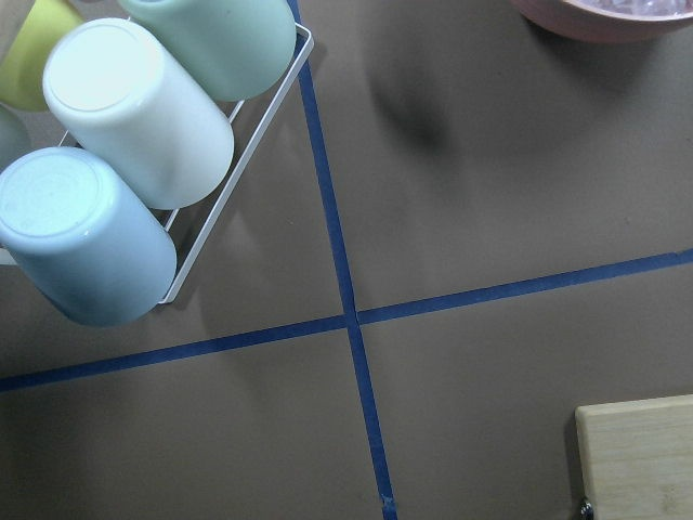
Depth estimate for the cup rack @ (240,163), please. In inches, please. 14
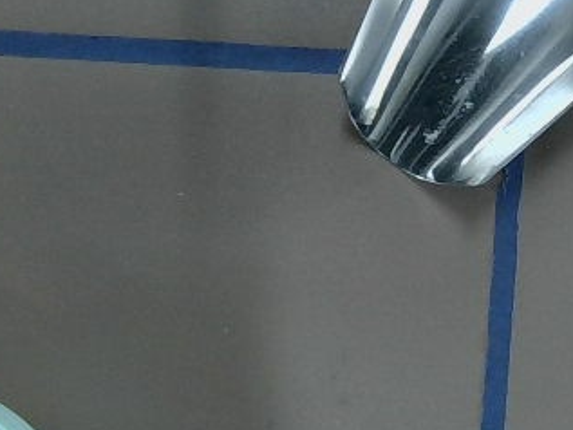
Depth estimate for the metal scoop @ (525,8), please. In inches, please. 12
